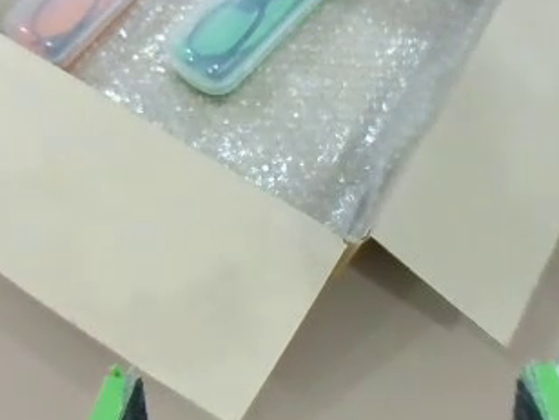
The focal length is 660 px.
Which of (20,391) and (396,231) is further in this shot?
(20,391)

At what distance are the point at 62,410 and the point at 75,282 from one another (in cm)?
9.2

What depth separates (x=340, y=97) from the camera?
46.2cm

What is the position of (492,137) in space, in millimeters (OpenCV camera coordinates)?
(125, -43, 370)

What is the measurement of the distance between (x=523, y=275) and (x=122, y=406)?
31.0cm

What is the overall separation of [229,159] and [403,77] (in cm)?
13.9

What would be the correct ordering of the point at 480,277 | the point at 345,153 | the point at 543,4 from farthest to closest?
the point at 345,153, the point at 543,4, the point at 480,277

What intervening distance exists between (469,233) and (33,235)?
0.834ft

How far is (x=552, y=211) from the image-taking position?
0.392 m

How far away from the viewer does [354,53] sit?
47.2 cm

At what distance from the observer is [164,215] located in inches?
14.02

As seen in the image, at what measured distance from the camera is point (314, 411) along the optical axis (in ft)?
1.342

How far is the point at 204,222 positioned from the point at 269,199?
0.039 meters

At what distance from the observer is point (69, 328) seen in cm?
41.4

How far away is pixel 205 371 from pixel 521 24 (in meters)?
0.286

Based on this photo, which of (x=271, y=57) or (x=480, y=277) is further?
(x=271, y=57)

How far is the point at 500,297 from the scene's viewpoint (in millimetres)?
372

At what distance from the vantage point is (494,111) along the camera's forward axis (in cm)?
37.2

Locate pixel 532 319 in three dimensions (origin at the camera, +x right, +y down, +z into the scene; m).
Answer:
(0.177, 0.077, 0.434)

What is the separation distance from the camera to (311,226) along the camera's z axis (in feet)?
1.117

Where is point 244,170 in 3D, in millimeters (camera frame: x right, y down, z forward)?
(-24, -27, 442)

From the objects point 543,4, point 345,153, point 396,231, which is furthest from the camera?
point 345,153

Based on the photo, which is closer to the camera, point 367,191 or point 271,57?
point 367,191
